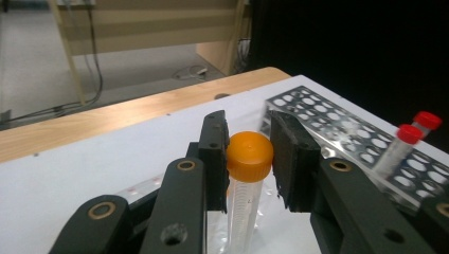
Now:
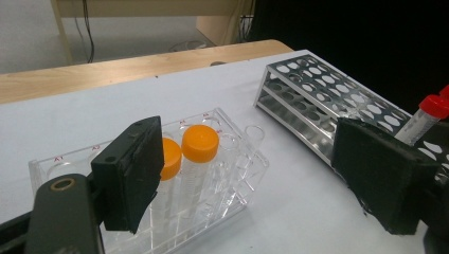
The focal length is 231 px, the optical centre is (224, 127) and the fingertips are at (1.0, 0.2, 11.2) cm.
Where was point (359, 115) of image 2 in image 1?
[349, 141]
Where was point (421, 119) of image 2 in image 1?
[399, 145]
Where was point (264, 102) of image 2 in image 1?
[265, 130]
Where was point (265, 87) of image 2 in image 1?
[265, 118]
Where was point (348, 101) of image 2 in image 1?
[339, 127]
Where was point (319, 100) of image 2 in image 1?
[313, 128]
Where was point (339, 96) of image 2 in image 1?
[330, 124]
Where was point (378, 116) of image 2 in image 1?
[366, 140]
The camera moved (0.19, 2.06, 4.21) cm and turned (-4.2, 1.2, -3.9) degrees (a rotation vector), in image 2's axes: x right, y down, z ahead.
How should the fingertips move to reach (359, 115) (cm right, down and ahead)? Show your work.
In image 1: (349, 141)
Lens distortion: small
With the camera's turn undone = (349, 141) rotated by (4.2, -1.2, 3.9) degrees = (342, 132)
Disparity in x = 342 − 359 = -17 px
Pixels from centre = 342 − 224 = 118 px
Depth = (focal length × move right − pixels from centre × move ahead) / disparity = (231 × 0.19 − 118 × 4.21) / (-17) = (43.89 − 496.78) / (-17) = -452.89 / (-17) = 26.6 cm
Right of the camera ≈ 15.7 cm
Down from the camera ≈ -1.3 cm
Offset = (right, down, depth) − fingertips = (15.7, -1.3, 26.6) − (1.0, 0.2, 11.2) = (14.7, -1.5, 15.4) cm
Would the fingertips close on that exact spot? no
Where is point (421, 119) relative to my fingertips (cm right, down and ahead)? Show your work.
In image 1: (399, 145)
Lens distortion: small
With the camera's turn undone = (399, 145) rotated by (4.2, -1.2, 3.9) degrees = (390, 139)
Disparity in x = 390 − 421 = -31 px
Pixels from centre = 390 − 224 = 166 px
Depth = (focal length × move right − pixels from centre × move ahead) / disparity = (231 × 0.19 − 166 × 4.21) / (-31) = (43.89 − 698.86) / (-31) = -654.97 / (-31) = 21.1 cm
Right of the camera ≈ 18.3 cm
Down from the camera ≈ -0.7 cm
Offset = (right, down, depth) − fingertips = (18.3, -0.7, 21.1) − (1.0, 0.2, 11.2) = (17.3, -0.9, 9.9) cm
Would the fingertips close on that exact spot? no
